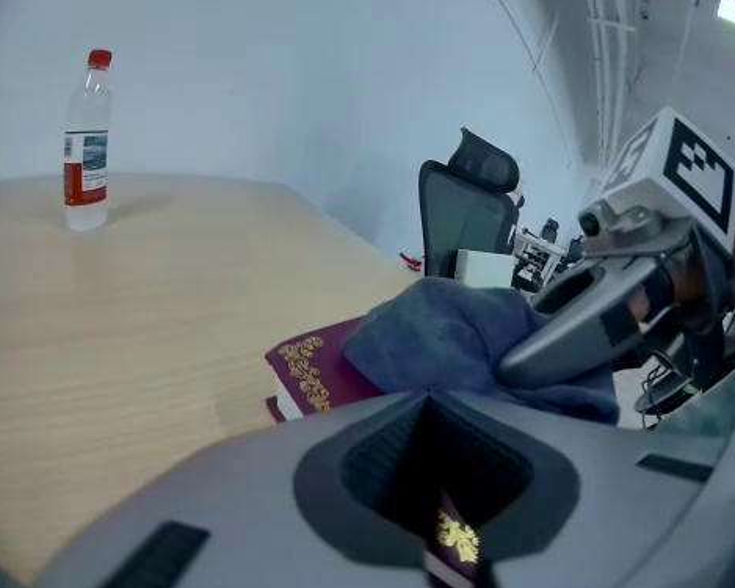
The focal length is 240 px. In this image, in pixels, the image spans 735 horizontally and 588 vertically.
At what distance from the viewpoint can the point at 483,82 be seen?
0.987 meters

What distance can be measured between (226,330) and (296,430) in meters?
0.149

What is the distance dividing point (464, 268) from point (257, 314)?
26.69 inches

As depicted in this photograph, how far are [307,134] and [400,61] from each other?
52.5cm

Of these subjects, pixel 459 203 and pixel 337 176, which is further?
pixel 337 176

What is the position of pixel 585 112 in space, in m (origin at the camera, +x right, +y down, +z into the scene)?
(2.933, -2.568, 1.839)

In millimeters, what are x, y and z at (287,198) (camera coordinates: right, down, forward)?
(-231, -262, 636)

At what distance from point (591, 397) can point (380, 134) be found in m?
1.124

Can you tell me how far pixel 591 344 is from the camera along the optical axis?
0.081 meters

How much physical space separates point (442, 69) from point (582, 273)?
4.334 ft

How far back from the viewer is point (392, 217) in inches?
48.22

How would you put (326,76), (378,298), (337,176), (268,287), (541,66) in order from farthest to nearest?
(541,66), (337,176), (326,76), (378,298), (268,287)

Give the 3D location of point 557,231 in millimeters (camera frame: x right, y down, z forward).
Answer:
(3207, -1048, 3118)

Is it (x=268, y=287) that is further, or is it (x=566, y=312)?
(x=268, y=287)

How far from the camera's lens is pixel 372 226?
1178mm

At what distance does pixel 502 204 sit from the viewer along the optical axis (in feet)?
2.850

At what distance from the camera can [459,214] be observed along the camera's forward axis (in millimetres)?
791

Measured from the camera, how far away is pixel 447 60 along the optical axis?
80.8 cm

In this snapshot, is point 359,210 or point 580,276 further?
point 359,210

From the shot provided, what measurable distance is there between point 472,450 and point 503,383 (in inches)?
2.06

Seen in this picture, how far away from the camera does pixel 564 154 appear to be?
217.7cm

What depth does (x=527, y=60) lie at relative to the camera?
99.9cm

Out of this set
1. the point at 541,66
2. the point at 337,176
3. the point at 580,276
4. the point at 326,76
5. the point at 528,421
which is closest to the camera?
the point at 528,421
